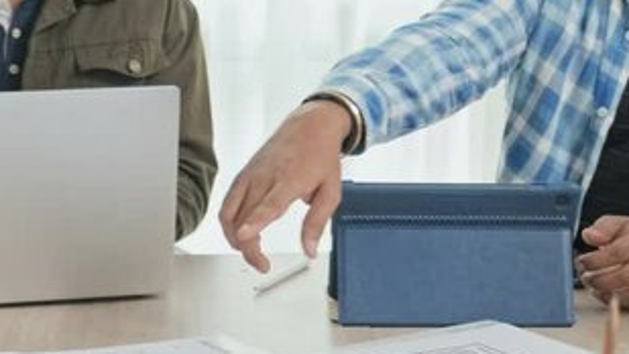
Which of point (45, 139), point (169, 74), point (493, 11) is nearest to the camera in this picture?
point (45, 139)

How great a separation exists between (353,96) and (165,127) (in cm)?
22

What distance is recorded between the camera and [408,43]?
1959 mm

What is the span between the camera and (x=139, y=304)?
1.71 m

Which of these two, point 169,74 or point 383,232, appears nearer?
point 383,232

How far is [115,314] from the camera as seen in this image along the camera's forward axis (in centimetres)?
167

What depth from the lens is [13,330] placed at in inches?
62.6

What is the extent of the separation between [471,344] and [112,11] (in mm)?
1206

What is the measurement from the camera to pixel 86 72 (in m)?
2.46

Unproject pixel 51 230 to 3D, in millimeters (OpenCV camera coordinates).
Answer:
(-298, 61, 1656)

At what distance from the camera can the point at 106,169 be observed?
1639 mm

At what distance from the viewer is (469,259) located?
1.62m

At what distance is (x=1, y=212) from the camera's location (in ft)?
5.35

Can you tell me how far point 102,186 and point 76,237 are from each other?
70 millimetres

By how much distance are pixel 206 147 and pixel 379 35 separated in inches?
33.9

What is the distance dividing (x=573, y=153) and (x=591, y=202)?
0.26 feet

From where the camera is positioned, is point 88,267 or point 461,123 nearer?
point 88,267

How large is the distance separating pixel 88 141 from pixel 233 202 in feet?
0.85

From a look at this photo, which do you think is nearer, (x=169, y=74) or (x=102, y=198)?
(x=102, y=198)

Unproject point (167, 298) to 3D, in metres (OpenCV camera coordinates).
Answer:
(-0.17, 0.14, 1.74)

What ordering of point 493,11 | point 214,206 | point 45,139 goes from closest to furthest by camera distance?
point 45,139
point 493,11
point 214,206

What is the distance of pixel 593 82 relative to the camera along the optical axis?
7.15ft

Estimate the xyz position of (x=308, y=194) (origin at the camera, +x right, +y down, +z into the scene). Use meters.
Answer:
(-0.01, 0.02, 1.47)
